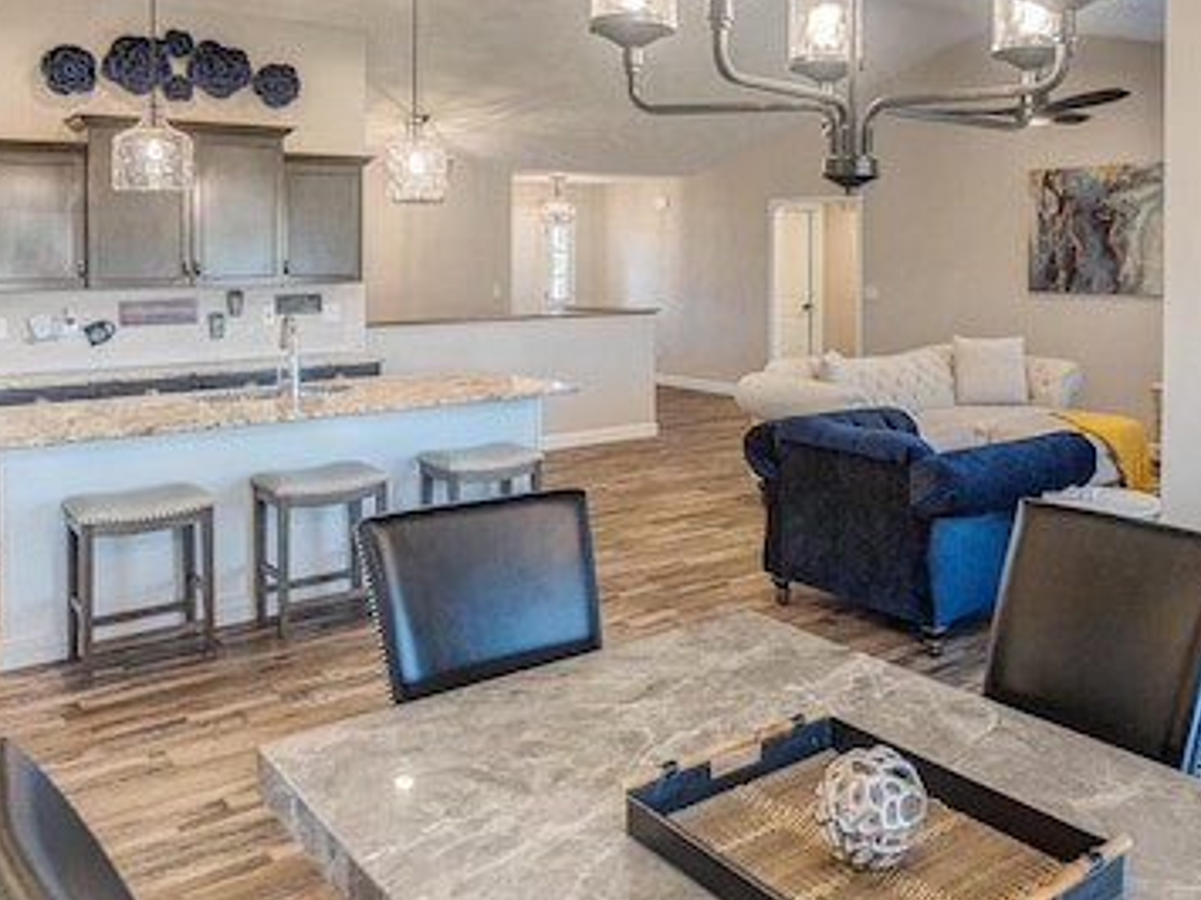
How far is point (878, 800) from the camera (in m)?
1.32
